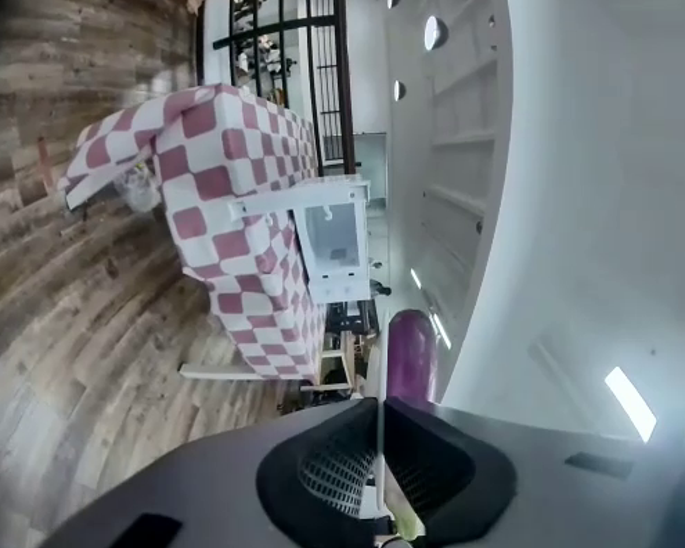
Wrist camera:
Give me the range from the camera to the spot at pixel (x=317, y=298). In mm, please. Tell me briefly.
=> Looking through the camera, the spot at pixel (x=317, y=298) is about 855mm away.
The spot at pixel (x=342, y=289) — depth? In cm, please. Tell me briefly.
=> From the lens, the spot at pixel (x=342, y=289) is about 84.0cm away.
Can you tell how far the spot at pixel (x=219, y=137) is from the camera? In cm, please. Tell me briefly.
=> The camera is separated from the spot at pixel (x=219, y=137) by 36.7cm.
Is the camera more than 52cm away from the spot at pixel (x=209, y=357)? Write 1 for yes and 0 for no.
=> 1
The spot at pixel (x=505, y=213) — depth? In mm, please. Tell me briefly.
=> Looking through the camera, the spot at pixel (x=505, y=213) is about 1431mm away.
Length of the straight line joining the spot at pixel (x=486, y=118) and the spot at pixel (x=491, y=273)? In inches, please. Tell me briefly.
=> The Euclidean distance from the spot at pixel (x=486, y=118) to the spot at pixel (x=491, y=273) measures 137.9in.
